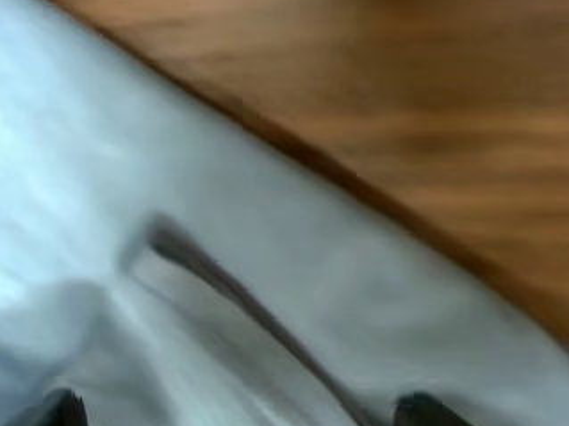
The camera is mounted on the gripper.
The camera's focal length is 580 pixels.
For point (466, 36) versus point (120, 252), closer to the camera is point (466, 36).
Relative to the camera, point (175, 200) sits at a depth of 13.6 cm.
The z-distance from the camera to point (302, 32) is 11.8 cm.
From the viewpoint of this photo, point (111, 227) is 14.1 cm away.
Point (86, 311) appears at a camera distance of 15.3 cm.
